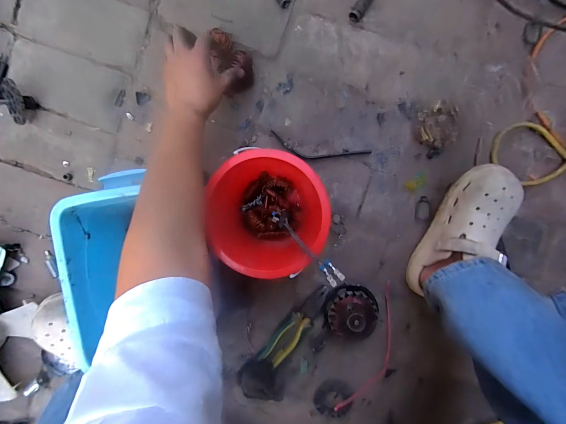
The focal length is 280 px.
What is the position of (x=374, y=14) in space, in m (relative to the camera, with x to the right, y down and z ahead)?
(0.168, -0.361, 0.503)

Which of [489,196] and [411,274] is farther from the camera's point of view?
[411,274]

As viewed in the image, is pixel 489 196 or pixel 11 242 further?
pixel 11 242

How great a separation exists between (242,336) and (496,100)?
646 mm

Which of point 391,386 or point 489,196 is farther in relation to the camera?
point 391,386

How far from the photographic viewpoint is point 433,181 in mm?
526

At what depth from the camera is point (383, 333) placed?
1.742 feet

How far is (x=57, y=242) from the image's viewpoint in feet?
1.233

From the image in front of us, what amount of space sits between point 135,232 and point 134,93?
1.308 ft

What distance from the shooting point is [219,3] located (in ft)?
1.660

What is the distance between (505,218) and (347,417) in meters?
0.477

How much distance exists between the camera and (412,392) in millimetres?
553

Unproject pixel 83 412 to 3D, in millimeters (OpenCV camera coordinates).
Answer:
(-103, 104, 143)

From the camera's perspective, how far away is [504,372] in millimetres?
287

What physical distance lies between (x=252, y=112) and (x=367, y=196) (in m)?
0.270

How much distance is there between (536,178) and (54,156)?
915mm

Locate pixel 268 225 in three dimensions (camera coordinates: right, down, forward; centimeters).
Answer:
(-2.7, 2.5, 51.3)

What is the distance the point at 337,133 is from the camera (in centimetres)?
52.0

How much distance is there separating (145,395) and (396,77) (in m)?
0.582

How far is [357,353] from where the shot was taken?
1.774 ft

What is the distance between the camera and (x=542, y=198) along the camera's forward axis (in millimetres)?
514
